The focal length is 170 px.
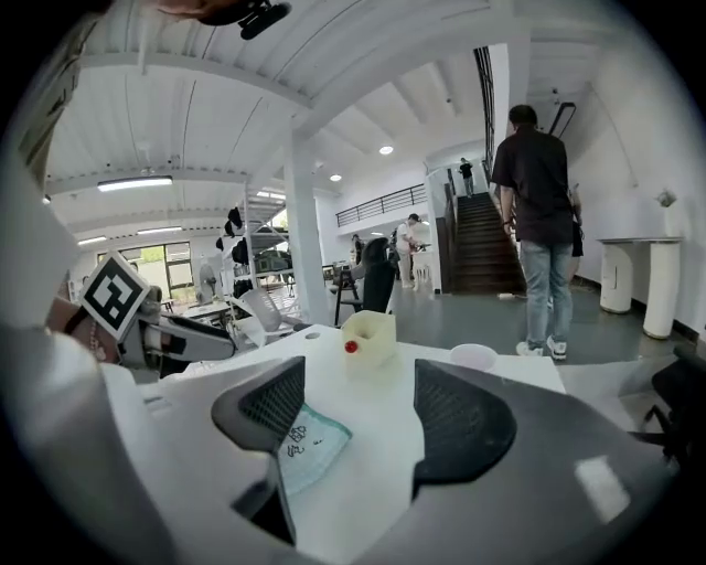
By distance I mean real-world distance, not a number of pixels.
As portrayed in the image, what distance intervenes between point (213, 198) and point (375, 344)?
4572mm

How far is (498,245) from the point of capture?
9.316ft

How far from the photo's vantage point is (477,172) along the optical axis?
4.175 meters

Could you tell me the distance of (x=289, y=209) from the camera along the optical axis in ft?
5.409

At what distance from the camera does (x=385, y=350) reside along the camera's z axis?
390mm

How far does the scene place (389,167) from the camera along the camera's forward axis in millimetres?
5482

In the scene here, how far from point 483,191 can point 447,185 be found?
5.719 ft

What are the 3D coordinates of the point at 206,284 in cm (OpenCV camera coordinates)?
(-351.3, 13.7, 310.1)

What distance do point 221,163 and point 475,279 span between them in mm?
4748

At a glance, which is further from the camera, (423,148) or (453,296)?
(423,148)

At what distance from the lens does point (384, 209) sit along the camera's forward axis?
19.353ft

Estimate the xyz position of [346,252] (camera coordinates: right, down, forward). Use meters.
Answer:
(-0.401, -1.072, 6.699)

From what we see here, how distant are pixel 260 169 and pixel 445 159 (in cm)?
587.5

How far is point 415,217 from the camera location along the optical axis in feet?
11.838

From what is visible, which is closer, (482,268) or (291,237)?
(291,237)

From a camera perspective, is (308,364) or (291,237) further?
(291,237)

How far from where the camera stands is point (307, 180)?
1673mm
